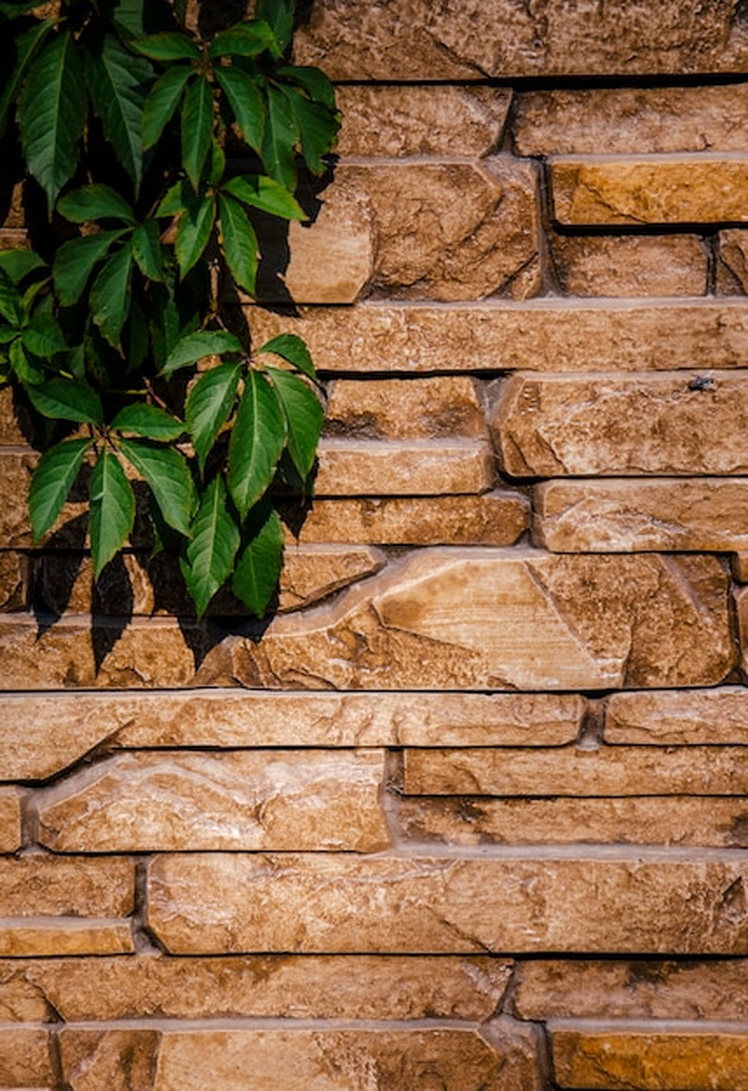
Operator: If I'm looking through this camera, how far away is the green leaf at (53, 114)? I need it in inches. Digits only.
Robot: 36.2
Operator: Tell me how far into the scene the sandstone block at (504, 628) sits, measured from the camera. I need it in inches. Digits only.
Robot: 39.3
Operator: What's the 3D distance the green leaf at (53, 114) to the sandstone block at (504, 628)? I need it in inches. Digits only.
Robot: 17.9
Operator: In three-dimensional space, how far apart are the yellow-tinged stone at (220, 802) and the surface at (170, 579)? I need it in inches. Digits only.
Robot: 6.4
Operator: Is the yellow-tinged stone at (220, 802) less than 90 inches away from where the picture was taken? Reply YES or NO.
Robot: YES
Operator: What depth does the camera see the surface at (176, 779) at? I need it in inches. Digits only.
Robot: 39.8
